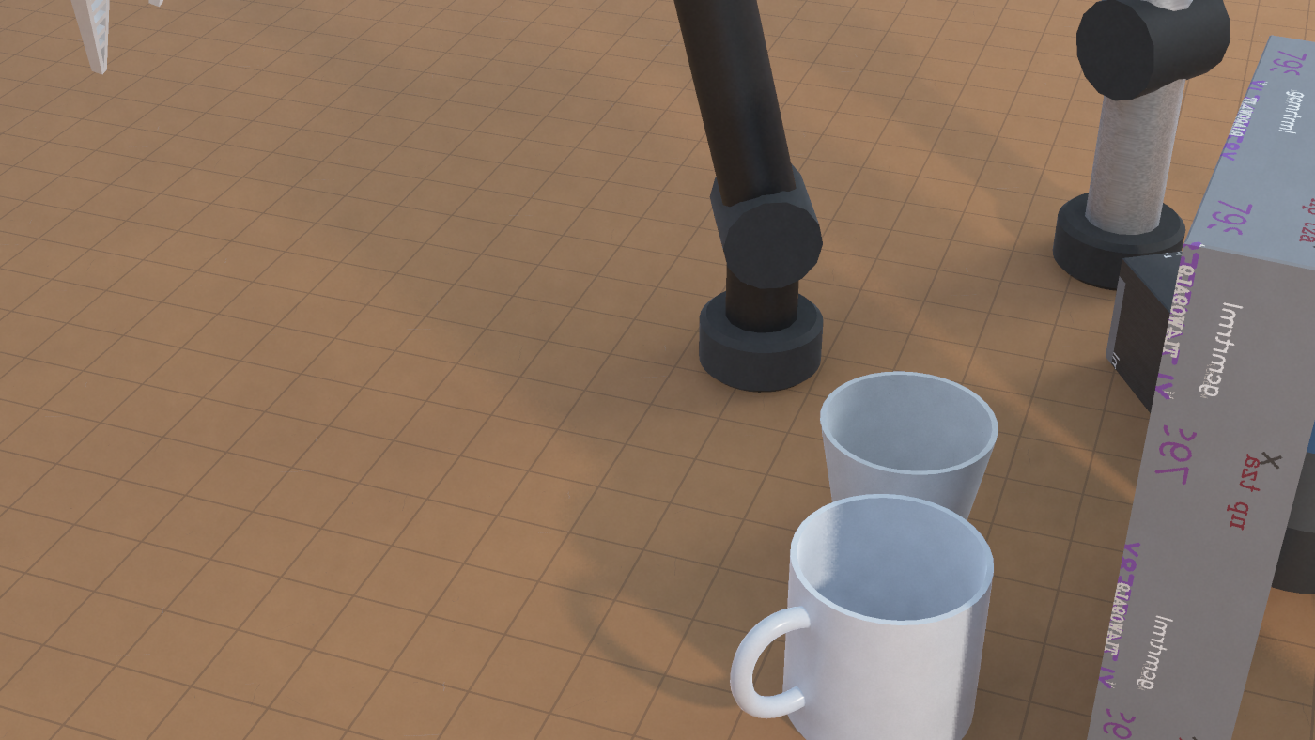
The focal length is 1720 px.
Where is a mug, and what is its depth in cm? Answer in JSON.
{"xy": [871, 656], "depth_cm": 75.1}
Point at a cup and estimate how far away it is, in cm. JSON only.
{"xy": [907, 439], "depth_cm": 92.8}
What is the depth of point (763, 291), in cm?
101.1
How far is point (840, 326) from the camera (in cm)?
109.8
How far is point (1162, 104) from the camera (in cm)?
107.4
